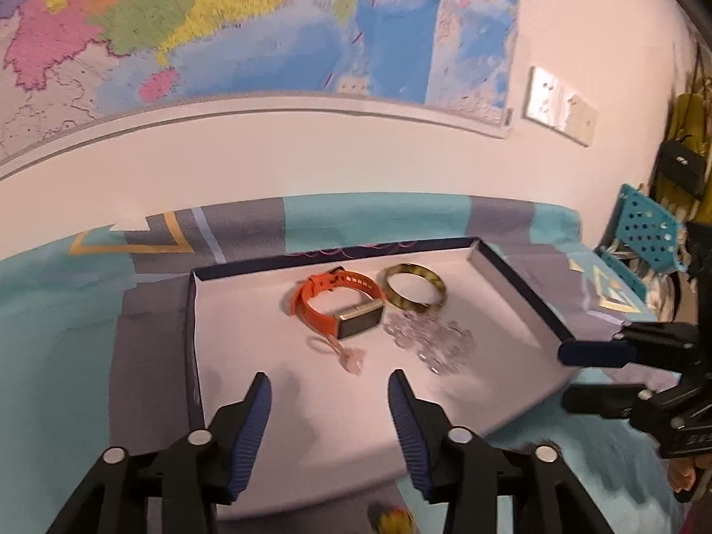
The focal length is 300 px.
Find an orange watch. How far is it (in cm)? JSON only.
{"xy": [360, 318], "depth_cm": 21.7}
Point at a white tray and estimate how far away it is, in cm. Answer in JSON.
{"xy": [330, 440], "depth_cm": 16.8}
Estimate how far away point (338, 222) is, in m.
0.323
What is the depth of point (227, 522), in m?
0.124
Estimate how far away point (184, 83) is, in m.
0.196
